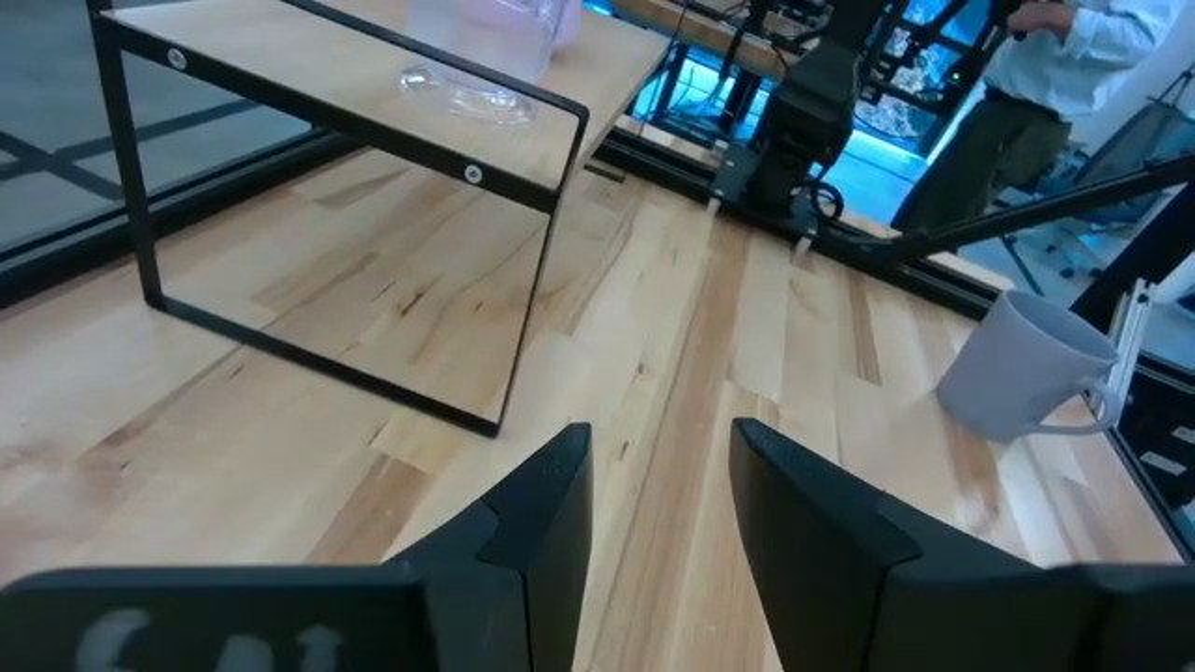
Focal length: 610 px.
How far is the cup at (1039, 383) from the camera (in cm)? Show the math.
True span ~ 11.4 cm
Edges: (1001, 441), (1082, 320)
Span in pixels = sqrt((1082 - 1001)**2 + (441 - 320)**2) = 146 px
Depth = focal length * true span / span in pixels = 610 * 11.4 / 146 = 47.6 cm
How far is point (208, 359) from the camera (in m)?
0.32
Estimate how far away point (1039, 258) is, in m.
3.77
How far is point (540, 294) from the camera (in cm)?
45.5
